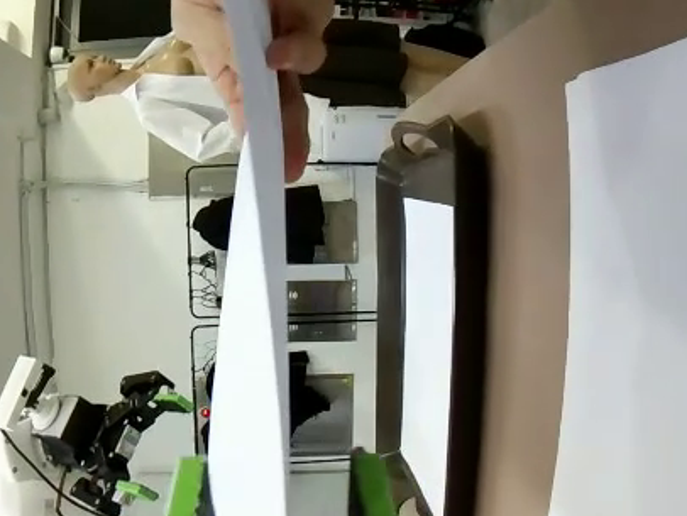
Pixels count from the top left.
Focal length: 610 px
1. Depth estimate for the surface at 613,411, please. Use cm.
27.4cm, roughly.
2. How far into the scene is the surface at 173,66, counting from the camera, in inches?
Close to 81.9in.
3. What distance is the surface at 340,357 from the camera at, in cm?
480.5cm from the camera.
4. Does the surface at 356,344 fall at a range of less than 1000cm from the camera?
yes
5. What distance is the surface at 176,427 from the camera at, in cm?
It's roughly 495.2cm from the lens.
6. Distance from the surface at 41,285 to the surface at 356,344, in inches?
I get 99.0in.
